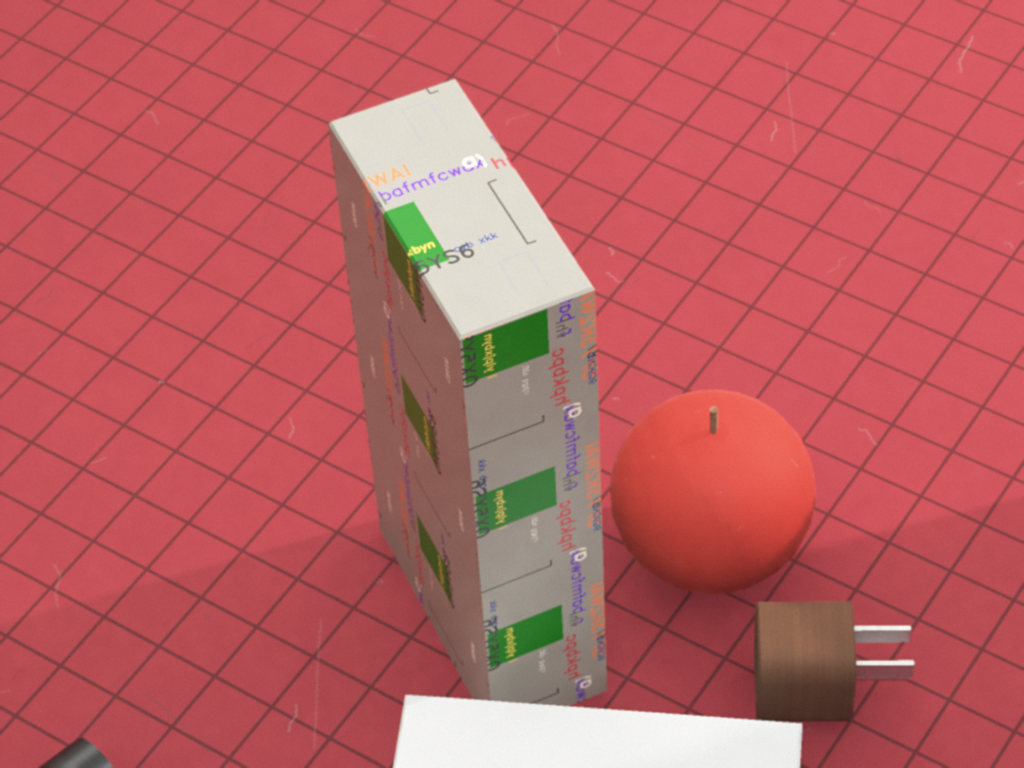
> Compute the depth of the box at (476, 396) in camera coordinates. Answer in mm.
approx. 725 mm
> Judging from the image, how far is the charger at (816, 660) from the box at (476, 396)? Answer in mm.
approx. 158 mm
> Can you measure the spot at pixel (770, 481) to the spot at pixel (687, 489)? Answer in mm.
approx. 25 mm
